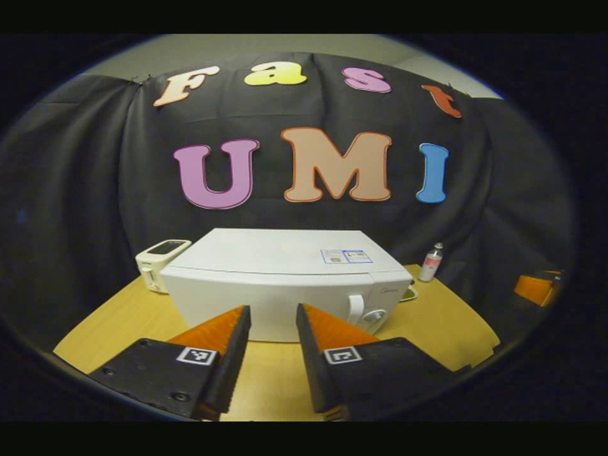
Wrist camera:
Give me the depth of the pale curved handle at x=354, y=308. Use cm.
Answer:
That's 26.1 cm.
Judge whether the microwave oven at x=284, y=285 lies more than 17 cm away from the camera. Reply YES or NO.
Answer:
YES
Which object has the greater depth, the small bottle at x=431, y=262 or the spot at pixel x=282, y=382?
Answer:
The small bottle at x=431, y=262.
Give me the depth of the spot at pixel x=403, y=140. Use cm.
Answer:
Roughly 55.8 cm.
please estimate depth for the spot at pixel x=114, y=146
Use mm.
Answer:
The depth is 480 mm.
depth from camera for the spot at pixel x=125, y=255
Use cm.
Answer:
Close to 61.0 cm.
